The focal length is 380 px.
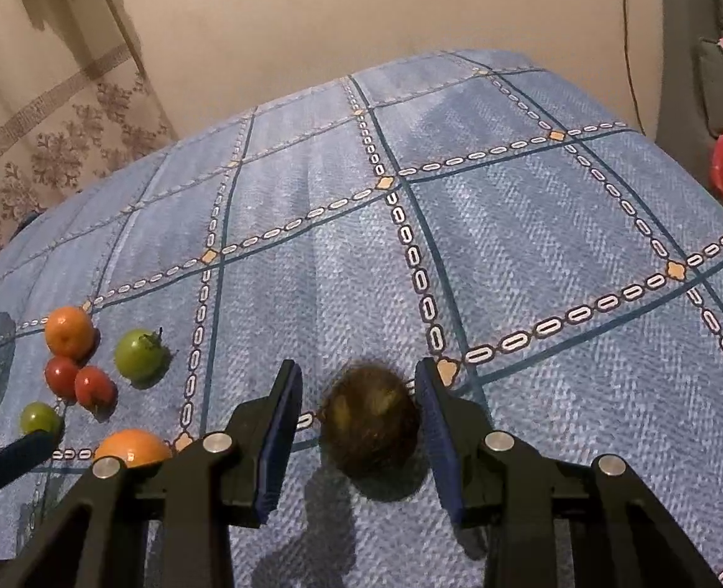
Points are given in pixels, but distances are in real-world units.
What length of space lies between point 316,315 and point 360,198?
0.284 feet

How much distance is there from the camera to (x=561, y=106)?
24.6 centimetres

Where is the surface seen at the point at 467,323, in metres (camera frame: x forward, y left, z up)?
(0.157, -0.045, -0.013)

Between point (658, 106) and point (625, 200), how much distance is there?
1442 mm

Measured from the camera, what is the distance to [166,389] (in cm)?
18.5

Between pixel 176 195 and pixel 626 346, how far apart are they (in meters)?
0.363

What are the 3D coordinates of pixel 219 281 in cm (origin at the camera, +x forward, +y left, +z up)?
(22.8, 8.9, 0.7)

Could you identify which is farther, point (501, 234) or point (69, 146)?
point (69, 146)

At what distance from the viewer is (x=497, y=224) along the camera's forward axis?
188 millimetres

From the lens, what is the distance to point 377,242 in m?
0.204

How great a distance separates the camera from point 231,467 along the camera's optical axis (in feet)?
0.235

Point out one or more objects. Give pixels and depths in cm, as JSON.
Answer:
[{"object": "brown kiwi", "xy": [370, 422], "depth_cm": 9.9}]

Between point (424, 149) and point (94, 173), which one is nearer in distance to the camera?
point (424, 149)

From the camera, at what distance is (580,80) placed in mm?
963

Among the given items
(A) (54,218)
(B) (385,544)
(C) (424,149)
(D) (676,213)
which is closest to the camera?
(B) (385,544)

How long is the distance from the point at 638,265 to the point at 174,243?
30.2cm

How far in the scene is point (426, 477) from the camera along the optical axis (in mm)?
126

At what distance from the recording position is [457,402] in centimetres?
9.2
